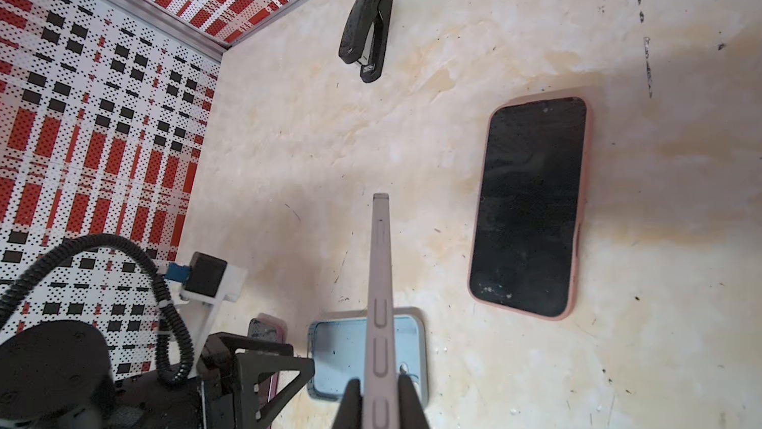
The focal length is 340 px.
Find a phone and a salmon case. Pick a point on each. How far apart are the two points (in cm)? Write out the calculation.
Phone: at (380, 267), depth ≈ 11.6 cm
Salmon case: at (528, 207), depth ≈ 24.8 cm
Difference across the image ≈ 11.2 cm
Depth difference = 24.8 - 11.6 = 13.2 cm
Total distance = √(difference across the image² + depth difference²) = √(11.2² + 13.2²) = 17.3 cm
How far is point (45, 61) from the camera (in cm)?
60.5
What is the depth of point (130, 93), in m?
0.700
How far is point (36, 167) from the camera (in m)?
0.598
